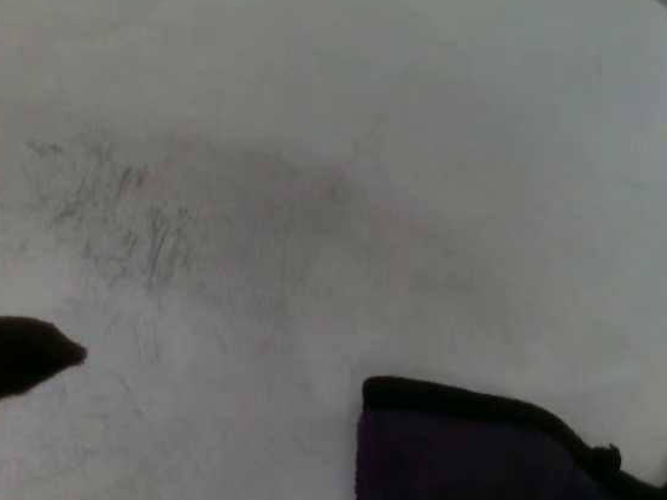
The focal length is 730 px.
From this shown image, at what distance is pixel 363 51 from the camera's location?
0.984 ft

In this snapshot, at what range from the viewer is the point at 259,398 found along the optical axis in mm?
227

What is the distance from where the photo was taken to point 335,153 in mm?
275

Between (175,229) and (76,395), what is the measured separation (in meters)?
0.06

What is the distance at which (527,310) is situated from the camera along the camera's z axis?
26.4 cm

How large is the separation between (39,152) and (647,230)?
229mm

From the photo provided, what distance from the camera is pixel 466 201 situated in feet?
0.92

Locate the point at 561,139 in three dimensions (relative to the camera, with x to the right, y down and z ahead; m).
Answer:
(0.093, -0.045, 0.304)

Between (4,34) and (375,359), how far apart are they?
180mm

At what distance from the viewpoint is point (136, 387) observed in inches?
8.66

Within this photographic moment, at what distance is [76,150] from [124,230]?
3.5cm

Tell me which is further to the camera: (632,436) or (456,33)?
(456,33)

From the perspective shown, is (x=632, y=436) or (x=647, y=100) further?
(x=647, y=100)

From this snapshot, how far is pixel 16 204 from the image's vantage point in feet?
0.78

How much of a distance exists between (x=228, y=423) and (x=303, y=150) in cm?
10.5

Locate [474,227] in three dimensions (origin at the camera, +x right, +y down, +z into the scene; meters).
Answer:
(0.053, -0.009, 0.275)

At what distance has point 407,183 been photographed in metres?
0.28

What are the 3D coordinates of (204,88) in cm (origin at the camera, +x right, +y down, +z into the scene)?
(-4.8, -6.0, 27.4)

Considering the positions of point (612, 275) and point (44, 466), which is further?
point (612, 275)

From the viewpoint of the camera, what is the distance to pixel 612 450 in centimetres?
23.9

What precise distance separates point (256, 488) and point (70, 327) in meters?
0.07
